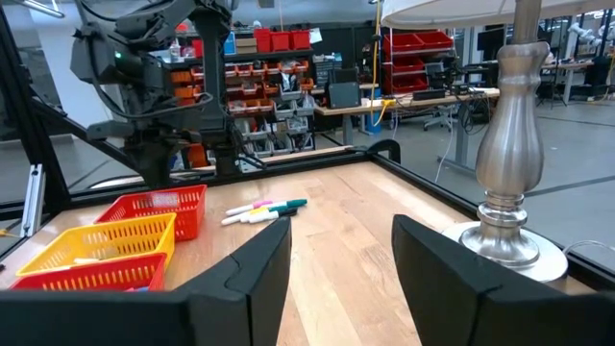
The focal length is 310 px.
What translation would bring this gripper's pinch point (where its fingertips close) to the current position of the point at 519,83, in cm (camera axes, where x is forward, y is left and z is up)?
(16.3, -17.4, 10.0)

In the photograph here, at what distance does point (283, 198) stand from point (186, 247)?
205mm

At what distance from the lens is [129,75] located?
440 mm

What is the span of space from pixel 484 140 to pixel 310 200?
1.111 ft

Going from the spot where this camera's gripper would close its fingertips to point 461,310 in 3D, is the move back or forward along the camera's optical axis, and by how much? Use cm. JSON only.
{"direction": "back", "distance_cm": 4.4}

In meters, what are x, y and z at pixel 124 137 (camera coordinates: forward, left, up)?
(0.459, 0.278, 0.055)

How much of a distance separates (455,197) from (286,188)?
322mm

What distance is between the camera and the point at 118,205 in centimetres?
51.6

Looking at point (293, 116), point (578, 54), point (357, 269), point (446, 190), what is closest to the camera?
point (357, 269)

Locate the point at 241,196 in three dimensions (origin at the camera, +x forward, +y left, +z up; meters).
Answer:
(0.636, 0.141, -0.044)

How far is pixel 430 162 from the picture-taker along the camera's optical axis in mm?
3205

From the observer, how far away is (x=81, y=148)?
14.909ft

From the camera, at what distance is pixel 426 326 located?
81 millimetres

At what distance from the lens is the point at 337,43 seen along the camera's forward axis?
464.9cm

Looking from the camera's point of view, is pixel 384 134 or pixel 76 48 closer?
pixel 76 48

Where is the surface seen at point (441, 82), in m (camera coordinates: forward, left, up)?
(3.548, -1.502, 1.065)

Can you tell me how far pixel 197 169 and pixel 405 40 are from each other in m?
4.171

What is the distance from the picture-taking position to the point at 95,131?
44.3cm

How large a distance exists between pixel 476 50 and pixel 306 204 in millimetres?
5680

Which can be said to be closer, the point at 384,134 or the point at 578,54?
the point at 384,134

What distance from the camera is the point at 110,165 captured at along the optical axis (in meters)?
3.664

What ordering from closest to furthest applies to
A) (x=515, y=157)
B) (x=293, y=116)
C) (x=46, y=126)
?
(x=515, y=157), (x=46, y=126), (x=293, y=116)

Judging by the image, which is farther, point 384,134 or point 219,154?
point 384,134

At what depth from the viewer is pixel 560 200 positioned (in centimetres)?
222.1

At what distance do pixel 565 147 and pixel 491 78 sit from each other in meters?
1.561

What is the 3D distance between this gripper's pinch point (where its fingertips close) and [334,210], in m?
0.429

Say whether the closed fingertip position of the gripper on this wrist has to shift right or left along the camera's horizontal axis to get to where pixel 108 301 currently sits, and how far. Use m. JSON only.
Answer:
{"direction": "left", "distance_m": 0.034}
